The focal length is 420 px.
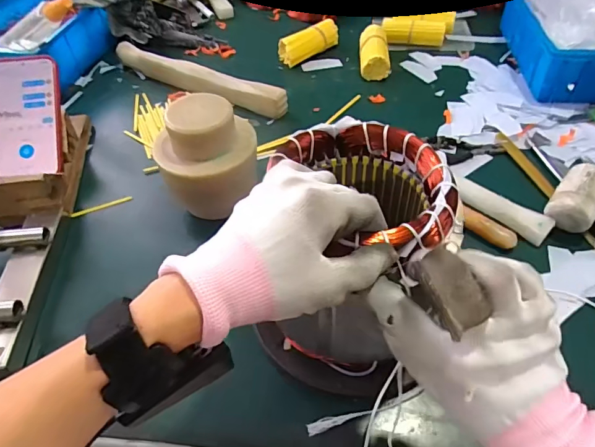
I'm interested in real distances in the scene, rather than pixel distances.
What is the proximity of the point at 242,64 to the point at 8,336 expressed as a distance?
1.833 feet

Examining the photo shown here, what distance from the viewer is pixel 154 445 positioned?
1.141 ft

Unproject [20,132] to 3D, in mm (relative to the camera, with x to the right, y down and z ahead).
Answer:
(-348, -114, 530)

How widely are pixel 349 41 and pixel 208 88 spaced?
29.7cm

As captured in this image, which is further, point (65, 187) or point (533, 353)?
point (65, 187)

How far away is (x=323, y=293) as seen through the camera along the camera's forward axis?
0.750ft

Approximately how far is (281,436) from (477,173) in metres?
0.402

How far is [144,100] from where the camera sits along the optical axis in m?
0.689

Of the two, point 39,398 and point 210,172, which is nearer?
point 39,398

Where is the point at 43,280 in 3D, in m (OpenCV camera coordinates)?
(-0.265, 0.060, 0.441)

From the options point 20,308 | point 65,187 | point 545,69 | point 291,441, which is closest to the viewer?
point 291,441

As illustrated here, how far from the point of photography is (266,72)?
735 millimetres

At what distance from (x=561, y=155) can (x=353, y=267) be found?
46.3 centimetres

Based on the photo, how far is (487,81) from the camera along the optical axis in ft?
2.187

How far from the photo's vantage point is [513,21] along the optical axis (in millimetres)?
721

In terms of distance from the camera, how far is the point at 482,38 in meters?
0.765

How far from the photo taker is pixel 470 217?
0.475 meters

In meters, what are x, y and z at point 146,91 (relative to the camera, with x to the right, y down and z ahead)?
(-0.251, -0.219, 0.703)

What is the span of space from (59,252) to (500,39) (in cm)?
77.1

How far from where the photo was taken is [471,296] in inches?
8.26

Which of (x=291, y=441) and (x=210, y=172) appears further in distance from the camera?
(x=210, y=172)

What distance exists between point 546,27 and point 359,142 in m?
0.441

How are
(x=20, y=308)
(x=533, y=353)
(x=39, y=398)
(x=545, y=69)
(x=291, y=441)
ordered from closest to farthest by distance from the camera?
(x=39, y=398) < (x=533, y=353) < (x=291, y=441) < (x=20, y=308) < (x=545, y=69)
